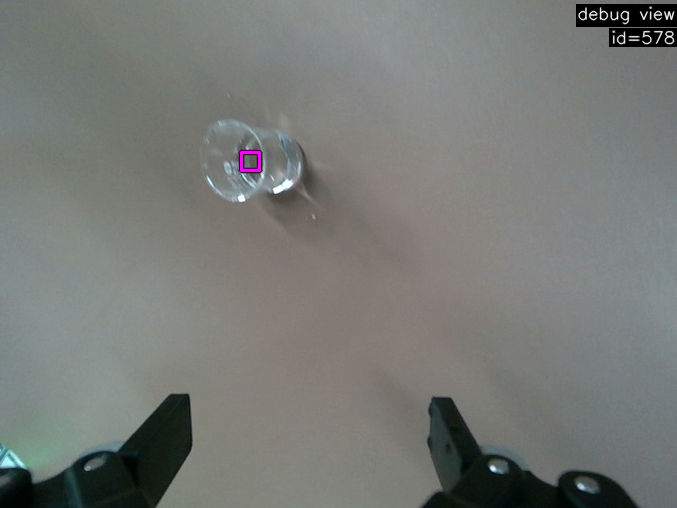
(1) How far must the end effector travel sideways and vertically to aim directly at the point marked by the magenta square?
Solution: 5.6 cm left, then 11.3 cm up.
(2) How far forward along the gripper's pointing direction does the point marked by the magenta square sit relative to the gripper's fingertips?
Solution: 15.8 cm.
